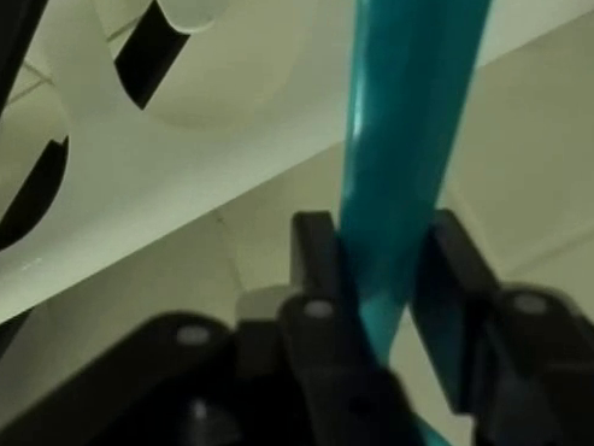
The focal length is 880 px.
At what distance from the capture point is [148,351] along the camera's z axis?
0.372 feet

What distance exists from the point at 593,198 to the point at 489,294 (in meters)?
0.271

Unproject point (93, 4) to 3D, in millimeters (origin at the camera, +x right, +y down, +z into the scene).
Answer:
(-64, -69, 270)

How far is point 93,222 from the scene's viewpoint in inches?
9.74

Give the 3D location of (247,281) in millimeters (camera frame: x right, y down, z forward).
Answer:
(-25, 29, 440)

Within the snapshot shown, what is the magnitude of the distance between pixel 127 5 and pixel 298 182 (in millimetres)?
182

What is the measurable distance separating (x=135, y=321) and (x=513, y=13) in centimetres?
29.1

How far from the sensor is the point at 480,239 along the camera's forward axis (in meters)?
0.400

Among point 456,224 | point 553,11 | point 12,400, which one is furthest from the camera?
point 12,400

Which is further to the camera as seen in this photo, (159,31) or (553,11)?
(159,31)

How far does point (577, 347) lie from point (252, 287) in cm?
32.3

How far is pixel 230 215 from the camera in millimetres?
456

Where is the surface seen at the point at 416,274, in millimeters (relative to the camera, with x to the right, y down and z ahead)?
(21, 9, 160)

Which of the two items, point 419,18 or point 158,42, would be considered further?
point 158,42

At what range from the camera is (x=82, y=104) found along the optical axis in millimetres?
260

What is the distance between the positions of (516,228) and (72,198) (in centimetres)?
21.5

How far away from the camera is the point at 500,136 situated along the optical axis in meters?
0.413

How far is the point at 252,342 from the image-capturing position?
0.125 meters

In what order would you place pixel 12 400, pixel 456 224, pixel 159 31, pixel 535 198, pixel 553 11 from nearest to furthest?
pixel 456 224 < pixel 553 11 < pixel 159 31 < pixel 535 198 < pixel 12 400

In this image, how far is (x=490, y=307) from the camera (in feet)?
0.430

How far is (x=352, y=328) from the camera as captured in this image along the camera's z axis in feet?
0.405

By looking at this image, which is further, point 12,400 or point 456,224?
point 12,400

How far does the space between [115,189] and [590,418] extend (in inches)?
6.80
